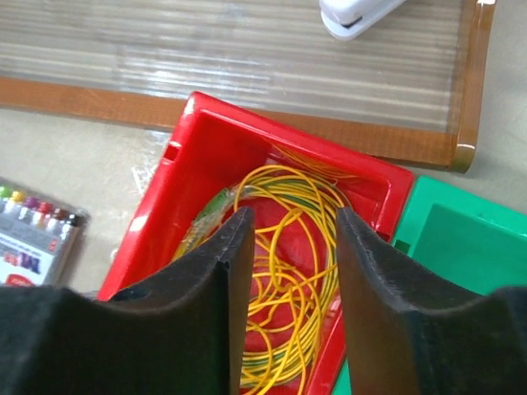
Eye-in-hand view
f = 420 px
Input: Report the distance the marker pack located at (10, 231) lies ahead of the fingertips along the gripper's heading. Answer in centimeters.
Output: Something like 6cm.
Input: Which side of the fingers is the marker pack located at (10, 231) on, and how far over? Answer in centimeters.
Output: It's 20cm to the left.
